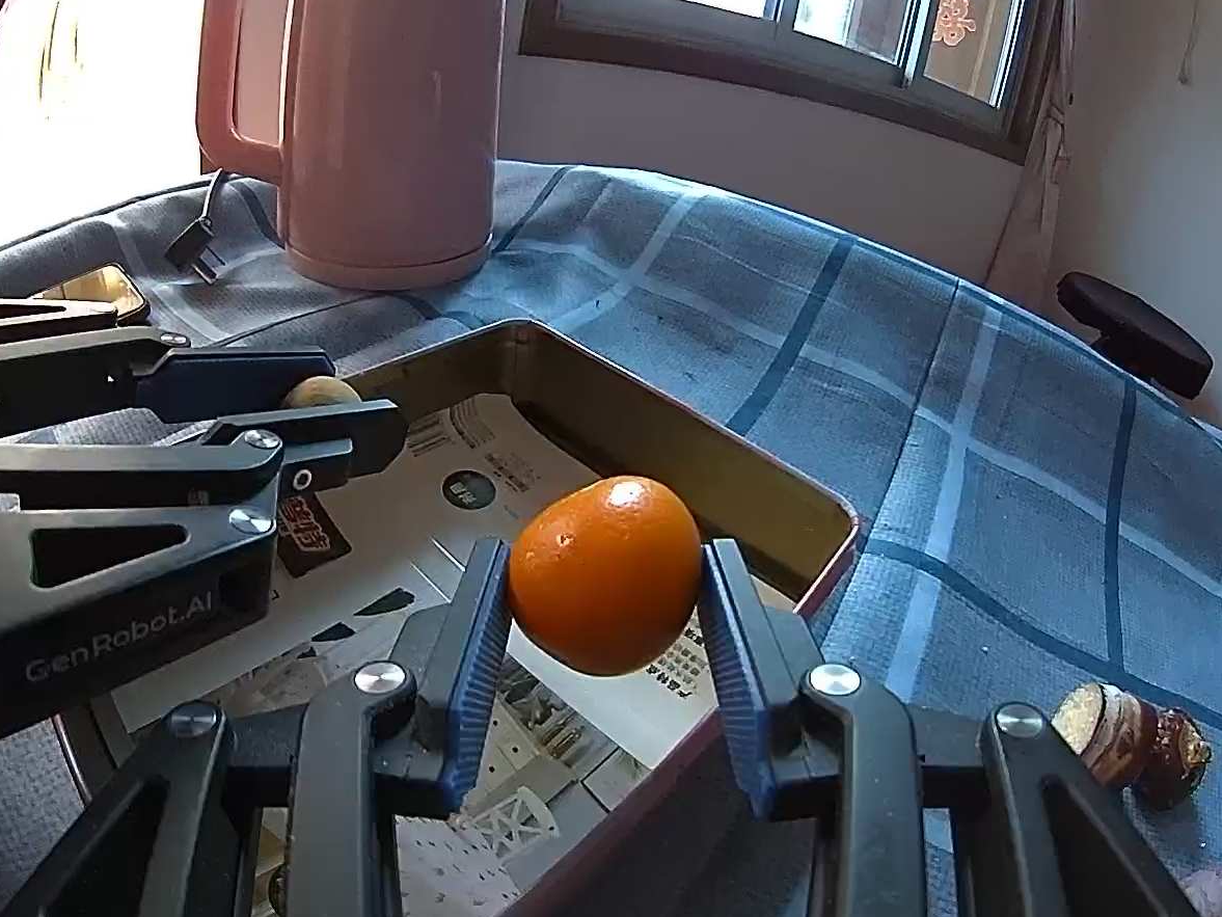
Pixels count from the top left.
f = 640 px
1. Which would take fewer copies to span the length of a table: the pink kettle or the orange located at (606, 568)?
the pink kettle
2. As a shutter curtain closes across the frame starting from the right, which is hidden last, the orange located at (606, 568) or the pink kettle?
the pink kettle
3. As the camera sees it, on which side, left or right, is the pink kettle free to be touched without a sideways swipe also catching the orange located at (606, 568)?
left
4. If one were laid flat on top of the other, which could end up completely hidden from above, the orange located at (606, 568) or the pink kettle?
the orange
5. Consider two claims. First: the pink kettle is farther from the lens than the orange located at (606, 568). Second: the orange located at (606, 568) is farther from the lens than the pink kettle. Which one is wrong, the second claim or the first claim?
the second claim
